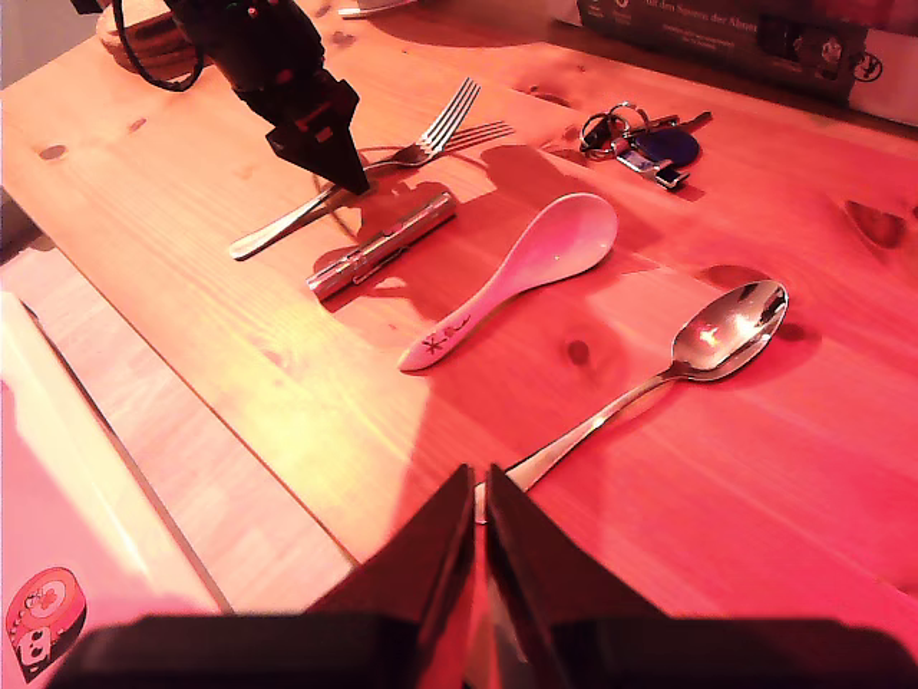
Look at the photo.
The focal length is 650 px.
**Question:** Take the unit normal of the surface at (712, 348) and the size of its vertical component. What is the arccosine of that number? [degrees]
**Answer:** Roughly 21 degrees

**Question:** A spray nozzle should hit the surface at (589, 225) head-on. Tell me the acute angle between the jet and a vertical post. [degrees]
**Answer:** Roughly 76 degrees

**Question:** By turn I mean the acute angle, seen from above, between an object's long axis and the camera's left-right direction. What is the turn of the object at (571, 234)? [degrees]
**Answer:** Roughly 30 degrees

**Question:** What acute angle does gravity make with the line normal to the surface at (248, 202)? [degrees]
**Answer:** Roughly 0 degrees

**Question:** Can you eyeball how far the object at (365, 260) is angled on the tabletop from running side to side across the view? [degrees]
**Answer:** Roughly 36 degrees

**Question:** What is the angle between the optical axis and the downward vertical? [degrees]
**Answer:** Roughly 39 degrees

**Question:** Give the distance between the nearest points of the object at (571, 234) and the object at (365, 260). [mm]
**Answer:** Roughly 72 millimeters

